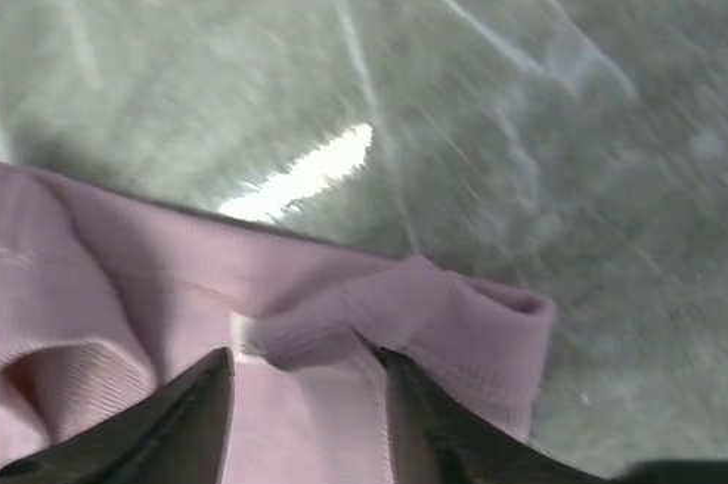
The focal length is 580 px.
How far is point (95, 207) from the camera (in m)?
0.162
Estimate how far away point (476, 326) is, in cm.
13.9
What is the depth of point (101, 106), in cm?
15.3
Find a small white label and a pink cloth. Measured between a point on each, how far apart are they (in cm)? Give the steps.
Small white label: pixel (245, 348), depth ≈ 16.2 cm
Pink cloth: pixel (87, 292), depth ≈ 15.7 cm
Gap across the image ≈ 4.5 cm
Depth gap = 16.2 - 15.7 = 0.5 cm
Straight-line distance = sqrt(gap across the image^2 + depth gap^2) = sqrt(4.5^2 + 0.5^2) = 4.5 cm
